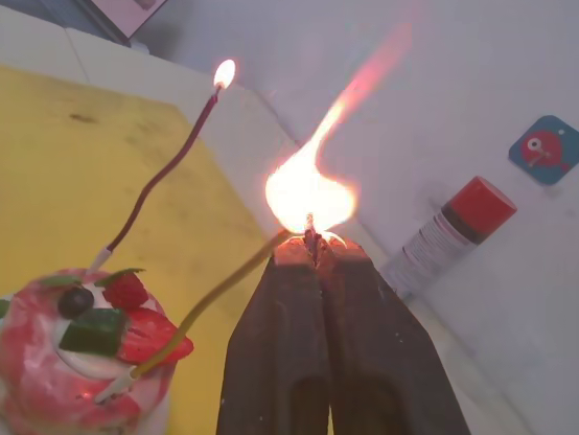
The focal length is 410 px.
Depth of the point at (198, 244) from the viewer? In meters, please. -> 0.380 meters
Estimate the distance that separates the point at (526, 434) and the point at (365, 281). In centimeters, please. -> 59.3 centimeters
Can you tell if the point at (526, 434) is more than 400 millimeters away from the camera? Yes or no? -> yes
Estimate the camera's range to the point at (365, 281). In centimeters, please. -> 7.4 centimeters
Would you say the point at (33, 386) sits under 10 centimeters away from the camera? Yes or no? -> no
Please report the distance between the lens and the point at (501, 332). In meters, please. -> 0.552 meters
